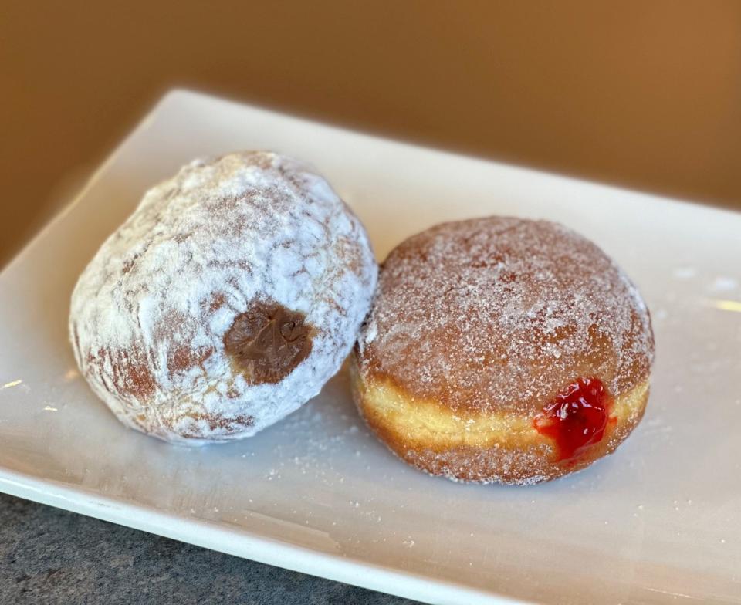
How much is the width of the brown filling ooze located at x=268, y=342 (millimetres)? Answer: around 25mm
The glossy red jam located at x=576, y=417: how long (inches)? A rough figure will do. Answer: around 1in
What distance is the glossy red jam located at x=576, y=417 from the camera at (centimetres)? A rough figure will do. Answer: around 36cm
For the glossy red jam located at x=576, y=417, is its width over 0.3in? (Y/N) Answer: Y
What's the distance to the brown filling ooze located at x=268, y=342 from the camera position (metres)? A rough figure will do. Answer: around 0.35m
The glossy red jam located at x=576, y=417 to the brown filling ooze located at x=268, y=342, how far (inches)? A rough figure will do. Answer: around 4in
